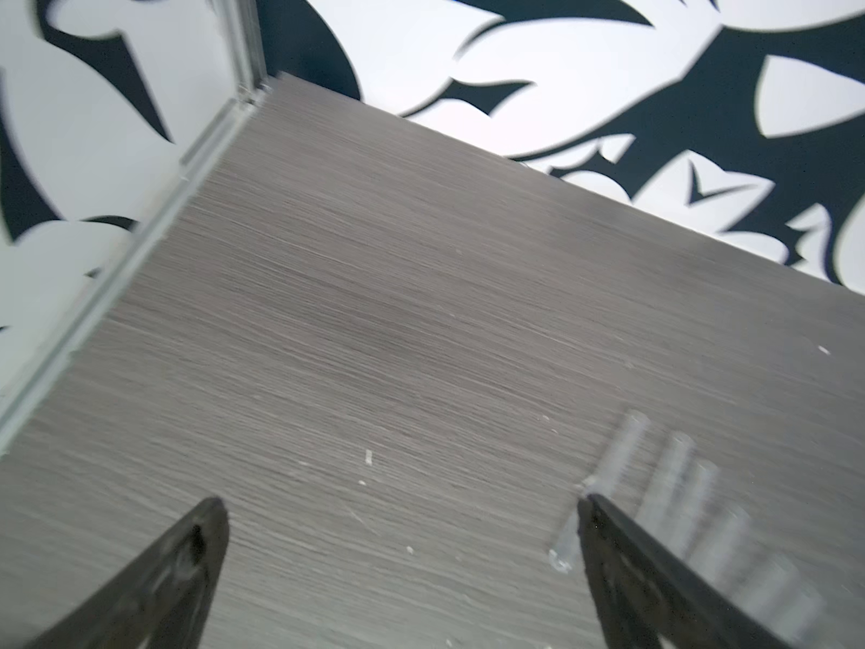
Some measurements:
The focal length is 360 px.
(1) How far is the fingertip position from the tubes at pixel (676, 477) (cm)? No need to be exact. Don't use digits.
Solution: Thirty-five centimetres
